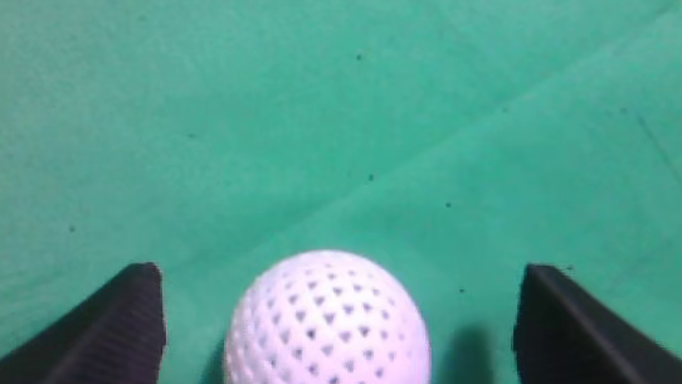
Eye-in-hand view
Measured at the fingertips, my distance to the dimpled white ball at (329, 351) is 0.016 m.
